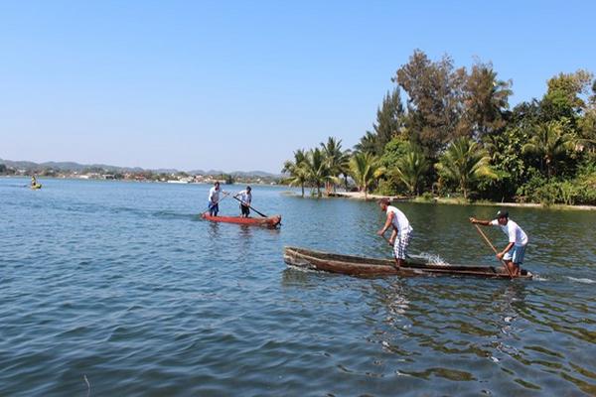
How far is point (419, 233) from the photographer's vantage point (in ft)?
88.6

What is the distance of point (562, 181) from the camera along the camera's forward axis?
5362 cm

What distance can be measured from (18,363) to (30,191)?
250ft

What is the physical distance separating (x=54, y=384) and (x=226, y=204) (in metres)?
49.9

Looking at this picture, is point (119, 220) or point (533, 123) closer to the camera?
point (119, 220)

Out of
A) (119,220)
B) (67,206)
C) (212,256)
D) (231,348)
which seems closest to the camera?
(231,348)

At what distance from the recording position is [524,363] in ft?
25.7

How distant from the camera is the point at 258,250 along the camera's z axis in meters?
19.7

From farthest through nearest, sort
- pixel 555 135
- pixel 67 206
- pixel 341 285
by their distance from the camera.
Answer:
pixel 555 135 → pixel 67 206 → pixel 341 285

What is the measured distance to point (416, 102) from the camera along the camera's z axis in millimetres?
64438

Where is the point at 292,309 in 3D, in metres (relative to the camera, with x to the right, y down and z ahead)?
(-0.12, 2.49, 10.91)

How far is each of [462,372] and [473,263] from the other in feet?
36.9

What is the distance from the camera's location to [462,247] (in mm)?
22141

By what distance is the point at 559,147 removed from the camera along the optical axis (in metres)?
52.8

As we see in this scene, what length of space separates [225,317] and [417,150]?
184 feet

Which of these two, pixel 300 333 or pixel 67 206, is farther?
pixel 67 206

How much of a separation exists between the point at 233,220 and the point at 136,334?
66.6ft

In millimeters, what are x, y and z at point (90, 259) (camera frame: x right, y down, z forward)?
(-7045, 2078, 16516)

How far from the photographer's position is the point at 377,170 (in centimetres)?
6475

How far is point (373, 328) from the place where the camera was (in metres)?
9.60

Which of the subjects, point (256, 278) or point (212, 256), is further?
point (212, 256)

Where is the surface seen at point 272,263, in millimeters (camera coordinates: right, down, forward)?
(-878, 2255, 16828)

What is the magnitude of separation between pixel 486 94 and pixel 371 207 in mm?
20354
